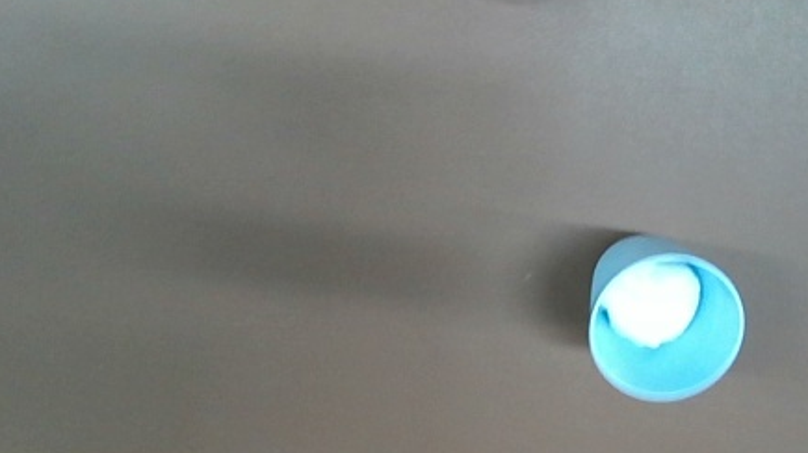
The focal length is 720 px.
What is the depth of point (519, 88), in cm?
39.4
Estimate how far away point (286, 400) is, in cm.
46.8
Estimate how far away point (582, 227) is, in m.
0.420
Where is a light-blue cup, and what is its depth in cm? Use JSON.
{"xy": [665, 372], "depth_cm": 39.0}
